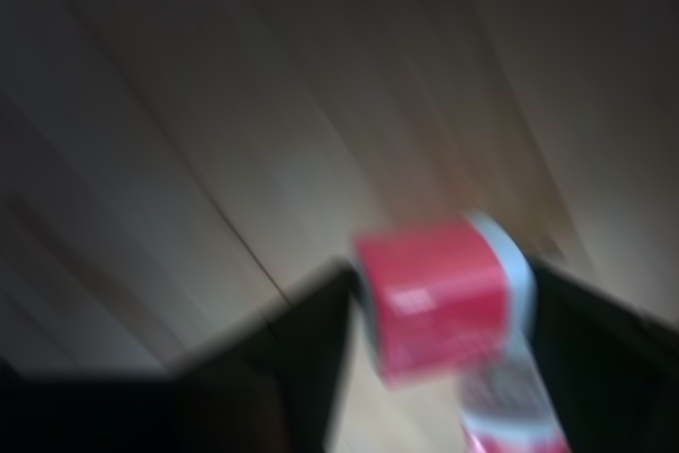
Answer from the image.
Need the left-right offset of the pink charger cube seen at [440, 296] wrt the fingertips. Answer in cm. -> 0.4 centimeters left
